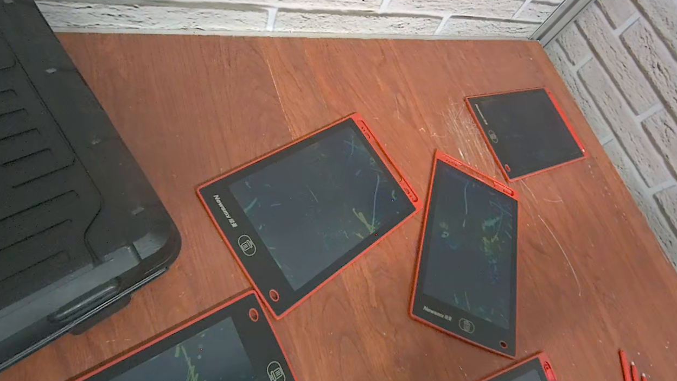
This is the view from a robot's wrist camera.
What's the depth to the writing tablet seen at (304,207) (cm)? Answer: 39.5 centimetres, roughly.
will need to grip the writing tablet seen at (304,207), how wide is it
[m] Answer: Something like 0.142 metres.
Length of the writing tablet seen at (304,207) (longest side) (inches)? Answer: Around 8.5 inches long.
